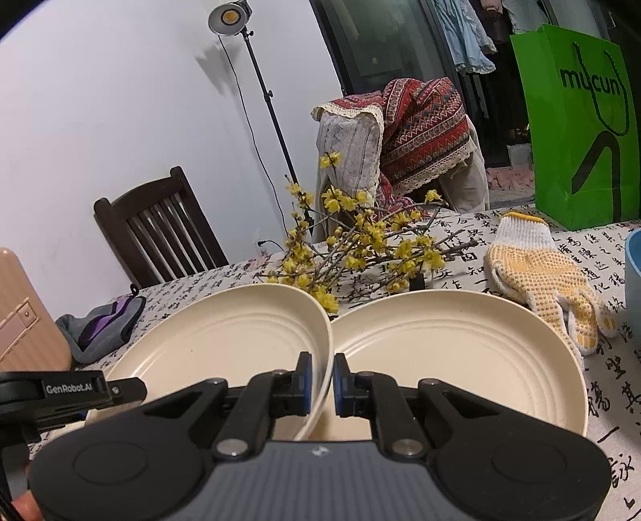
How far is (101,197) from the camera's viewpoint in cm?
61.8

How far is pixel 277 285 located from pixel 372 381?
12.8 centimetres

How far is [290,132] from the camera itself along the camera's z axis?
1.433 m

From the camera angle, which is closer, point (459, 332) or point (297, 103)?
point (459, 332)

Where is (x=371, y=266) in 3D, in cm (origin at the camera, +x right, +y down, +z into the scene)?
(6.0, -2.7, 35.8)

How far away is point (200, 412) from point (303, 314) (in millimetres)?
126

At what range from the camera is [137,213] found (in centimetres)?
71.8

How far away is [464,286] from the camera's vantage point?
0.276 metres

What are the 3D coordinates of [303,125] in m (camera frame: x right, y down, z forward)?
(-0.102, -0.888, 1.445)

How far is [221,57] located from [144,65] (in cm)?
77.0

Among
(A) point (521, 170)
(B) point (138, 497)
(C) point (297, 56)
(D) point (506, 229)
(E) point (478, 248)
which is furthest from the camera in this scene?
(A) point (521, 170)

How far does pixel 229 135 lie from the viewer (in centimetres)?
140.2

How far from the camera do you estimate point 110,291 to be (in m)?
0.631

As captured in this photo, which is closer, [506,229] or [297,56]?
[506,229]

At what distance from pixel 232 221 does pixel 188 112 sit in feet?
1.858

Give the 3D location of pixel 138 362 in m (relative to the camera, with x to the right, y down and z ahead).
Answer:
(-0.150, 0.060, 0.205)

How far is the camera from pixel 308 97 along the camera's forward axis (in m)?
1.398

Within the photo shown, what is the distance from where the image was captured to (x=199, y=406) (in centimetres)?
7.3

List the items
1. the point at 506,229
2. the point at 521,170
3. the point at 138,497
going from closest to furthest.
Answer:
the point at 138,497 → the point at 506,229 → the point at 521,170

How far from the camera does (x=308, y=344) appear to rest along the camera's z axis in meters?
0.181

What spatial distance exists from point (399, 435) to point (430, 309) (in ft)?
0.606

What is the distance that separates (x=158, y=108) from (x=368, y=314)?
114.8 cm

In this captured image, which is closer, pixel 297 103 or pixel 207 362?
pixel 207 362
